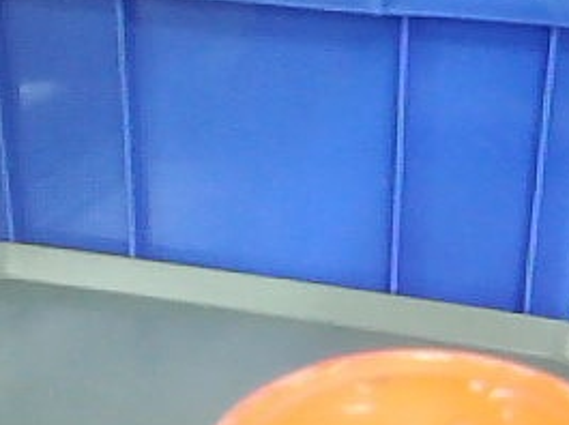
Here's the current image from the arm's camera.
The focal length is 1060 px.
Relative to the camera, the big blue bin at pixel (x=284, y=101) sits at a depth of 0.520 m.
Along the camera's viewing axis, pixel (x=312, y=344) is 0.505 m out.
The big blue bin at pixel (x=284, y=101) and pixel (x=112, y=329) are 0.137 m apart.
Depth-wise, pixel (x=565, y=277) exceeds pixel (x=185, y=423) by 0.069 m.
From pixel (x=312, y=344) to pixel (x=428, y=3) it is 0.167 m.
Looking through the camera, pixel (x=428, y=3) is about 0.471 m away.
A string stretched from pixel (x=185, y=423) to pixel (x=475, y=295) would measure 0.166 m.
